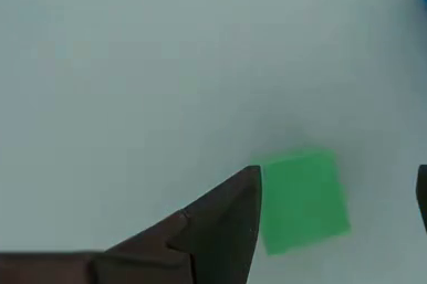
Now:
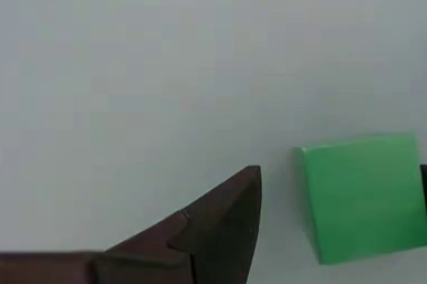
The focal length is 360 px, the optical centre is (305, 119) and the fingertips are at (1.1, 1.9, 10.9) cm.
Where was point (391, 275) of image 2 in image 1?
[322, 261]
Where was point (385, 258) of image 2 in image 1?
[316, 246]
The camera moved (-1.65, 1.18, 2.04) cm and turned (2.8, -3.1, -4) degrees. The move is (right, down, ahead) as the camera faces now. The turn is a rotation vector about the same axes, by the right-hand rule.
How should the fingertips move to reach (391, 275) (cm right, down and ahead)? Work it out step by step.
In image 1: (322, 261)
Lens distortion: small
Corrected for the turn = (322, 261) rotated by (-2.8, 3.1, 4) degrees = (331, 284)
Disparity in x = 331 - 391 = -60 px
Pixels from centre = 331 - 305 = 26 px
Depth = (focal length · move right - pixels from centre · move ahead) / disparity = (360 · (-1.65) - 26 · 2.04) / (-60) = (-594 - 53.04) / (-60) = -647.04 / (-60) = 10.8 cm
Right of the camera = (x - centre x) · depth / focal length = (391 - 305) · 10.8 / 360 = 2.6 cm
Down from the camera = (y - centre y) · depth / focal length = (275 - 119) · 10.8 / 360 = 4.7 cm
Offset = (right, down, depth) - fingertips = (2.6, 4.7, 10.8) - (1.1, 1.9, 10.9) = (1.5, 2.8, -0.1) cm
Would closing now pinch that exact spot? no
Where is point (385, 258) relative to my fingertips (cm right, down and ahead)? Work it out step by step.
In image 1: (316, 246)
Lens distortion: small
Corrected for the turn = (316, 246) rotated by (-2.8, 3.1, 4) degrees = (326, 268)
Disparity in x = 326 - 385 = -59 px
Pixels from centre = 326 - 305 = 21 px
Depth = (focal length · move right - pixels from centre · move ahead) / disparity = (360 · (-1.65) - 21 · 2.04) / (-59) = (-594 - 42.84) / (-59) = -636.84 / (-59) = 10.8 cm
Right of the camera = (x - centre x) · depth / focal length = (385 - 305) · 10.8 / 360 = 2.4 cm
Down from the camera = (y - centre y) · depth / focal length = (258 - 119) · 10.8 / 360 = 4.2 cm
Offset = (right, down, depth) - fingertips = (2.4, 4.2, 10.8) - (1.1, 1.9, 10.9) = (1.3, 2.3, -0.1) cm
Would closing now pinch that exact spot? no
